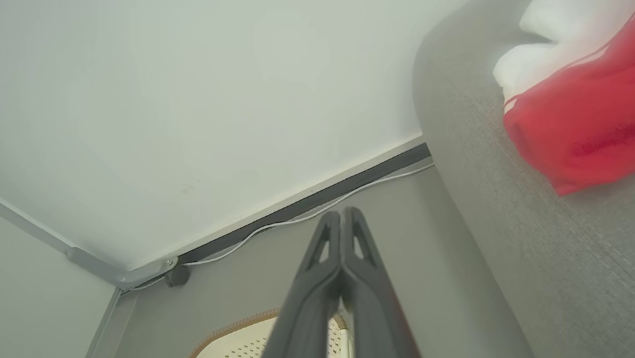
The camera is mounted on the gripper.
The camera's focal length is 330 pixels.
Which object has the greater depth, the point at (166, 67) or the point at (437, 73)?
the point at (166, 67)
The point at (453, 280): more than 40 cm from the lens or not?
yep
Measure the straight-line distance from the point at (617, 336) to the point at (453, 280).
roughly 41.0 cm
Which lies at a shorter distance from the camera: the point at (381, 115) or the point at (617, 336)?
the point at (617, 336)
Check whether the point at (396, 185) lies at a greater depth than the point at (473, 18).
yep
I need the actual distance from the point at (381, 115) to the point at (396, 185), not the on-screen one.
roughly 17.5 cm
